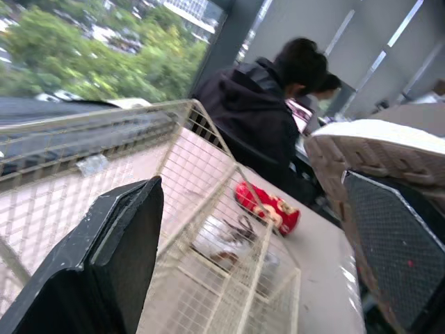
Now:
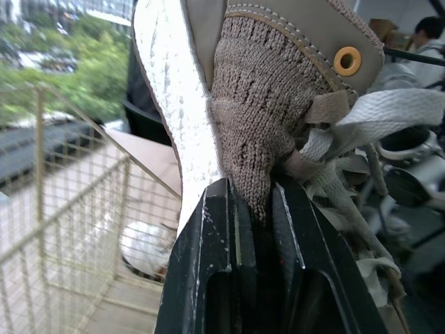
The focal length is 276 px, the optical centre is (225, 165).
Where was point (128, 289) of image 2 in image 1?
[189, 263]
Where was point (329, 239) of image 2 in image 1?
on the gripper
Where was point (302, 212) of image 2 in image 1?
on the gripper
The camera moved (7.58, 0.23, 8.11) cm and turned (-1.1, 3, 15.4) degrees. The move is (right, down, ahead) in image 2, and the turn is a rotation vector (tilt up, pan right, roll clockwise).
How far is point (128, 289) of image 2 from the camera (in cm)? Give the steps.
Same point in image 1: (189, 263)
Lens distortion: small
Without the rotation = (189, 263) rotated by (1.1, -3, -15.4) degrees = (201, 266)
Disparity in x = 201 - 128 = 73 px
Pixels from centre = 201 - 225 = -24 px
Depth = (focal length × move right - pixels from centre × move ahead) / disparity = (276 × 7.58 - (-24) × 8.11) / 73 = (2092.08 - (-194.64)) / 73 = 2286.72 / 73 = 31.3 cm
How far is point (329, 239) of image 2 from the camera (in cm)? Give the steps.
Same point in image 1: it moves with the camera, so can't triangulate
Depth by eye ≈ 6.4 cm
